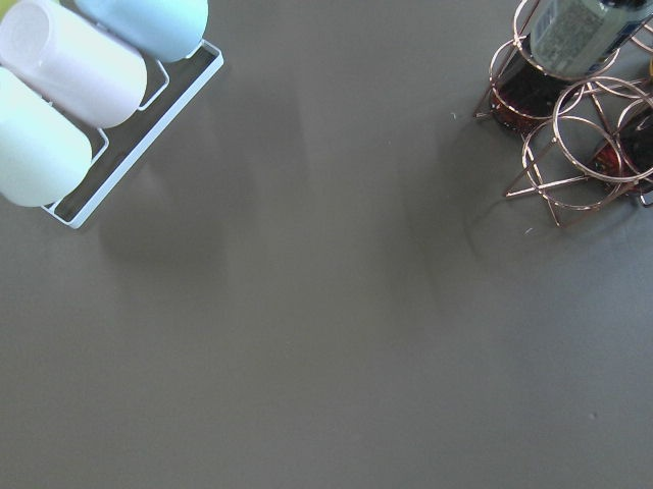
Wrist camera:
| the surface at (200, 346) depth | 45.2 cm |
| real distance the surface at (69, 340) to the surface at (260, 140) | 28.4 cm |
| larger camera distance the surface at (72, 201) or the surface at (213, 414) | the surface at (72, 201) |
